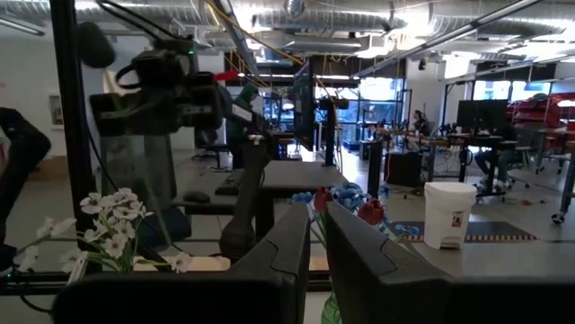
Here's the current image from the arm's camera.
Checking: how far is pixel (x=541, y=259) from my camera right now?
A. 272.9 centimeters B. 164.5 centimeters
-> A
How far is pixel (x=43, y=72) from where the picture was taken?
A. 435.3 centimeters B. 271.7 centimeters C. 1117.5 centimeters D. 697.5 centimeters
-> A
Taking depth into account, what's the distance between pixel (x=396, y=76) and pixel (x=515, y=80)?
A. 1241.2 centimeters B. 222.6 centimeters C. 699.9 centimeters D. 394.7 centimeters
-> B
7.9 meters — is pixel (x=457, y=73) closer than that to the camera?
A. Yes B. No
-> A
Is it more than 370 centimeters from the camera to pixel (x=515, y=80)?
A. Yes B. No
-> A
